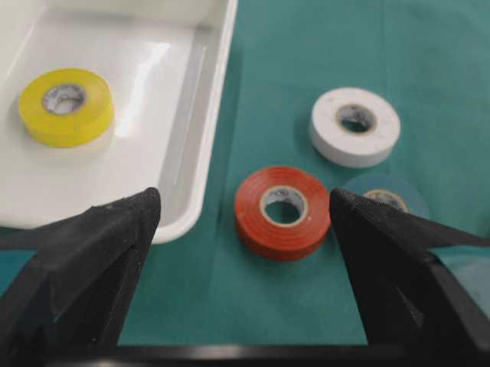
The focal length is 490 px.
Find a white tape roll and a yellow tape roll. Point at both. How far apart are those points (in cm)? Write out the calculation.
White tape roll: pixel (354, 129), depth ≈ 43.6 cm
Yellow tape roll: pixel (65, 106), depth ≈ 42.4 cm
Gap across the image ≈ 25.6 cm
Depth gap = 43.6 - 42.4 = 1.2 cm
Straight-line distance = √(gap across the image² + depth gap²) = √(25.6² + 1.2²) = 25.6 cm
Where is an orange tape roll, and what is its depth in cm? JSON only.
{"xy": [278, 241], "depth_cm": 34.7}
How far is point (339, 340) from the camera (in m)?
0.330
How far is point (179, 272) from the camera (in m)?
0.350
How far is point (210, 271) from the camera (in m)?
0.353
